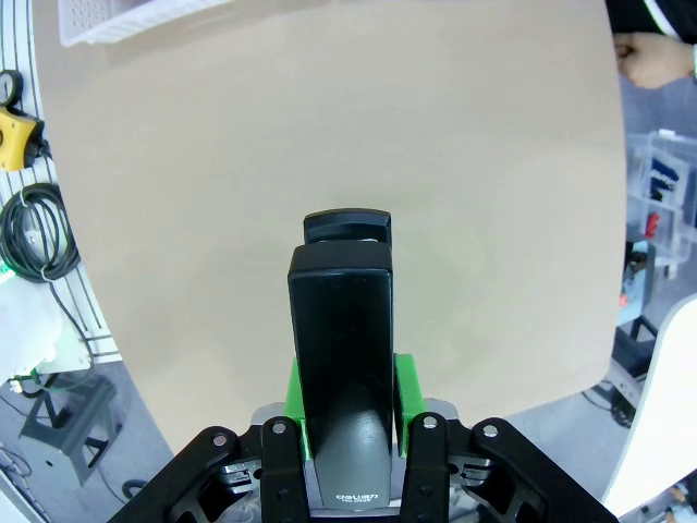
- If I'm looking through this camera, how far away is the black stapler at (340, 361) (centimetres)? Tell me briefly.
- The black stapler at (340, 361) sits 10.2 centimetres from the camera.
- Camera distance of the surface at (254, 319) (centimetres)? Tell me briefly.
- Looking through the camera, the surface at (254, 319) is about 38.9 centimetres away.
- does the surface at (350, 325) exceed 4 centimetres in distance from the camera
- yes
